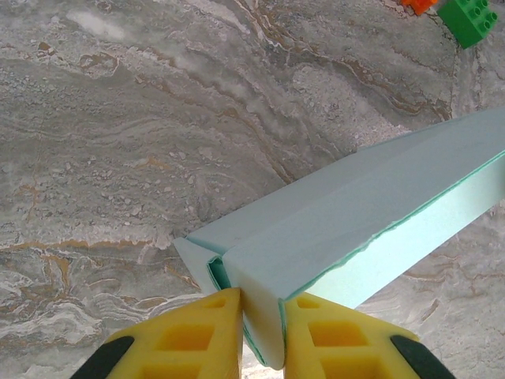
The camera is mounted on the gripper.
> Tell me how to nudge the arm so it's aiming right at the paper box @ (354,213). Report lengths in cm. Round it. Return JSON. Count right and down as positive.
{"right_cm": 3, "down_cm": -2}
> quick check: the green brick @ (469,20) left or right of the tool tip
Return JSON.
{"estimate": "right"}
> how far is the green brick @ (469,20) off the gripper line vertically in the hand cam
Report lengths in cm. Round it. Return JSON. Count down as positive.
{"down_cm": -9}
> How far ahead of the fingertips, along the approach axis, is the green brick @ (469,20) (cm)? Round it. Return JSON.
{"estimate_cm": 26}
